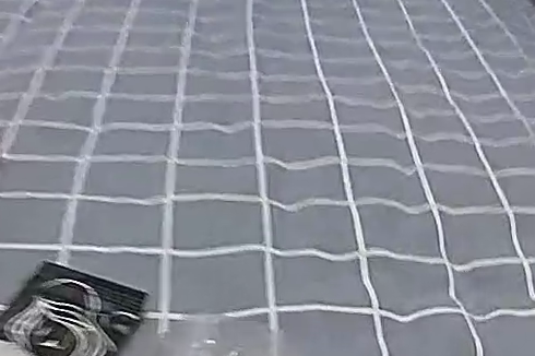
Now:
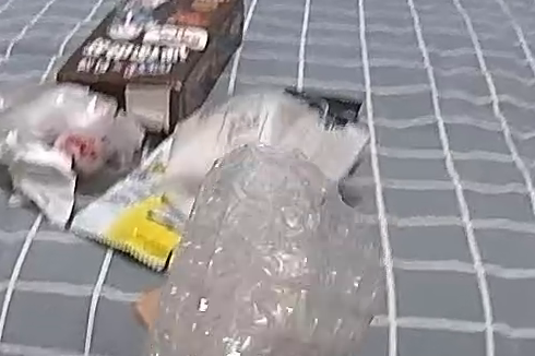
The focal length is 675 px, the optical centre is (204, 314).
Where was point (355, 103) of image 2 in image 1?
[140, 288]
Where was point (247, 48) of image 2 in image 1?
[2, 179]
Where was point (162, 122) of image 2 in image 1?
out of view
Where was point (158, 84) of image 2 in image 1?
out of view
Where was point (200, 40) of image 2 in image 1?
out of view
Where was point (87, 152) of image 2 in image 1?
out of view
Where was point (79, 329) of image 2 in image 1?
out of view
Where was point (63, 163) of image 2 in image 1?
out of view
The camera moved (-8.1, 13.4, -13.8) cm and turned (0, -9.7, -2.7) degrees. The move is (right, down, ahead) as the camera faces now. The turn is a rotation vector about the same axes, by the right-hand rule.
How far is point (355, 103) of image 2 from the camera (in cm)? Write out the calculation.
Match in image 1: (140, 288)
Lens distortion: too large to triangulate
Depth ≈ 44.4 cm
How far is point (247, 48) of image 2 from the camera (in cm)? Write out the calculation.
Match in image 1: (2, 179)
Lens distortion: too large to triangulate
Depth ≈ 51.2 cm
